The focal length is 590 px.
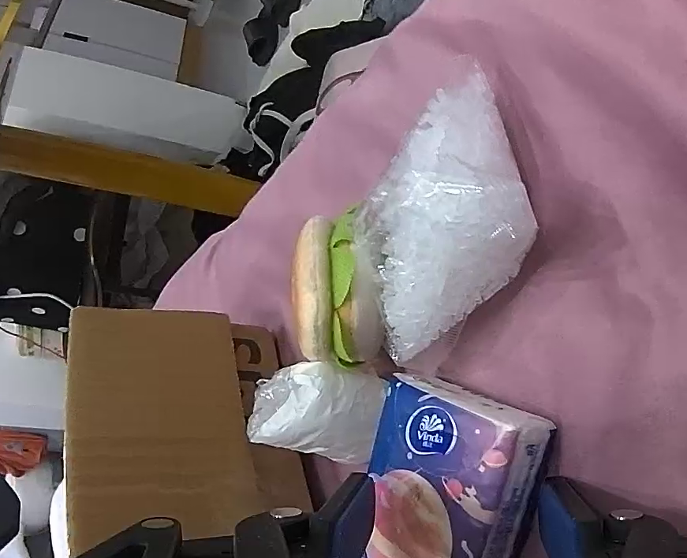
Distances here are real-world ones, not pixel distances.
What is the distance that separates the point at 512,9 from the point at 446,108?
0.152ft

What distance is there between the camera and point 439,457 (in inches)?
5.81

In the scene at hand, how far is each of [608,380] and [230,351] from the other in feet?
0.534

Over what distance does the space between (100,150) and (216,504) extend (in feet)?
2.764

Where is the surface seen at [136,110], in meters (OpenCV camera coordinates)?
(-0.589, -0.472, 1.522)

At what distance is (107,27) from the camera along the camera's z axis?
2.305 meters

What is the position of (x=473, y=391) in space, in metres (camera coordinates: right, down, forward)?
(0.037, 0.032, 0.163)

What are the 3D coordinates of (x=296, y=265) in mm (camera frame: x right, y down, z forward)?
(-15, -4, 189)

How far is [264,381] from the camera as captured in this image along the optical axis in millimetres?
247

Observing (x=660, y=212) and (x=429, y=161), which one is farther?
(x=429, y=161)

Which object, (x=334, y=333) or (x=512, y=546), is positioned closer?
(x=512, y=546)

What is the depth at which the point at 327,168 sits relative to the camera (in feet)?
0.833

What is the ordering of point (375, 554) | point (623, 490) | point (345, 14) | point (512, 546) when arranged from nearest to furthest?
1. point (623, 490)
2. point (512, 546)
3. point (375, 554)
4. point (345, 14)

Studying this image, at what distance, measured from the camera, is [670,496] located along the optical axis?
10.4 cm

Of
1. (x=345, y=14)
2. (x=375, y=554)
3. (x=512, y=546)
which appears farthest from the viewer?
(x=345, y=14)

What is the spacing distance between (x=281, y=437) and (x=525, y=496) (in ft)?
0.288

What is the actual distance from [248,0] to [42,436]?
1.790 m

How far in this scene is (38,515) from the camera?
209.5 cm

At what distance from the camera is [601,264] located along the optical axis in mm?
131

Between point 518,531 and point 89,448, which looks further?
point 89,448

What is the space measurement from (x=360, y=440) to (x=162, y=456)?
74mm

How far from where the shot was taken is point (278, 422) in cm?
19.1

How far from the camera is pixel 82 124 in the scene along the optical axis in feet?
4.588
